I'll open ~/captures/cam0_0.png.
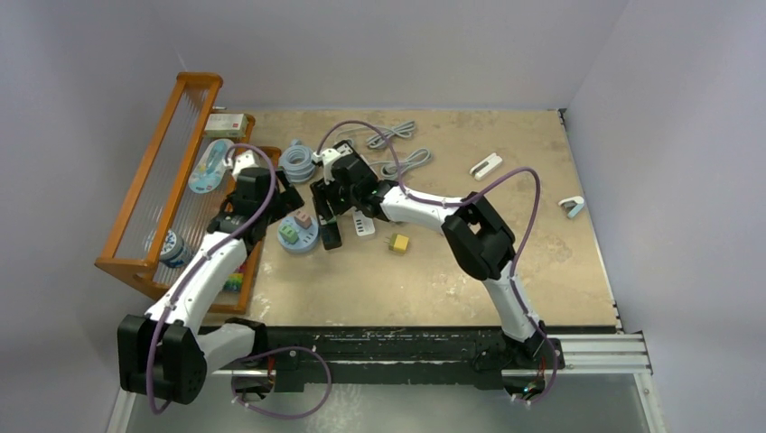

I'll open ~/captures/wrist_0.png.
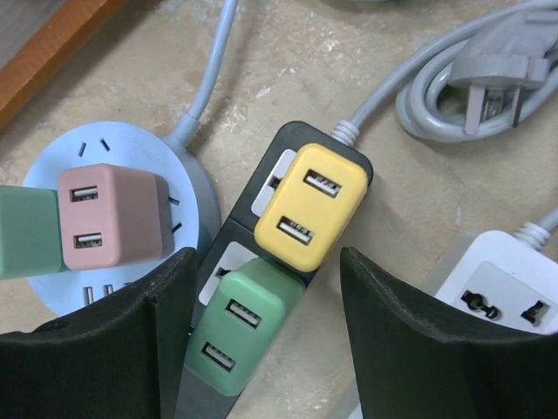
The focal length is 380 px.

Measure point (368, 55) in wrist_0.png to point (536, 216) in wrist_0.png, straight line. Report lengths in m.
around 0.115 m
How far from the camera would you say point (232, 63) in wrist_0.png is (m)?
around 0.213 m
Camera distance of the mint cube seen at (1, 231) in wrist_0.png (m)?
around 0.151 m
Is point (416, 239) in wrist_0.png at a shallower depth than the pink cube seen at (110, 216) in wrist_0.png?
no
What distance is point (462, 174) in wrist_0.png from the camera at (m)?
around 0.188 m
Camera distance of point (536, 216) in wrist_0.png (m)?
around 0.182 m
